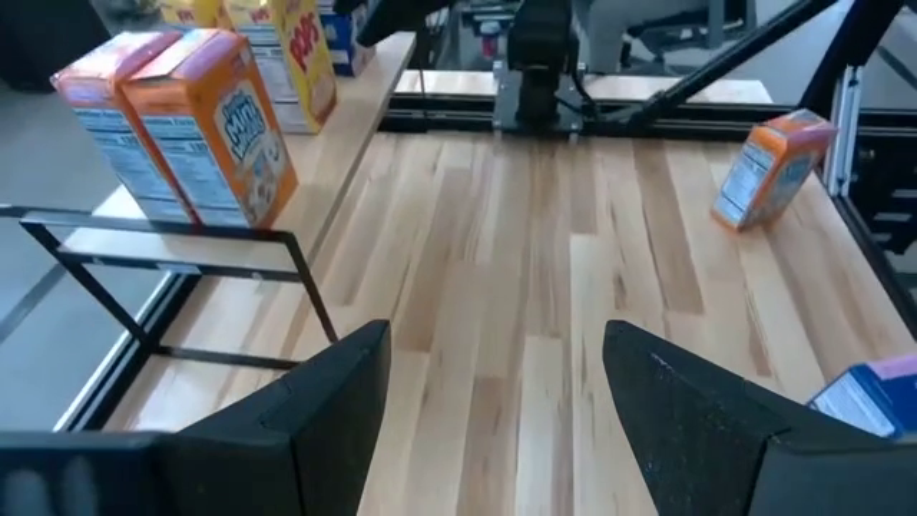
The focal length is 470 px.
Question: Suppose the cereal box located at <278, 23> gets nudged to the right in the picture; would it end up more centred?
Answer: yes

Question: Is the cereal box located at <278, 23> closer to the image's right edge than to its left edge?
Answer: no

